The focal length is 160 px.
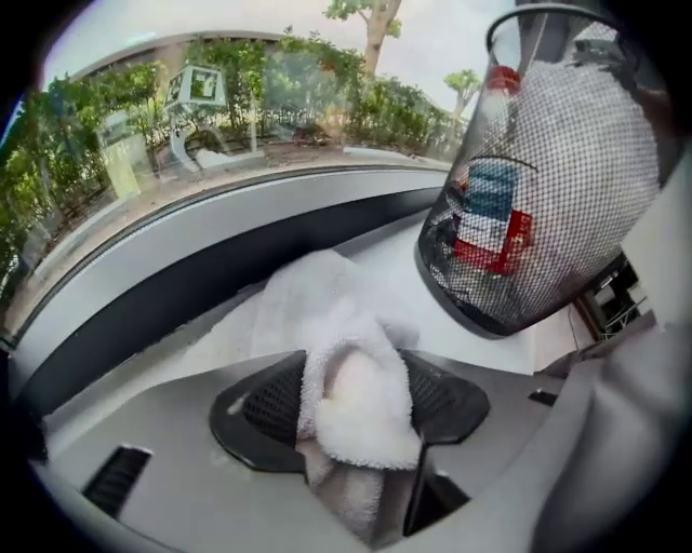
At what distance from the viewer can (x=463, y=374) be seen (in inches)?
2.19

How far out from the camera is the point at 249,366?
0.067 metres

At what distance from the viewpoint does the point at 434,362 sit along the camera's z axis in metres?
0.073

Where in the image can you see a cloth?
(325,295)
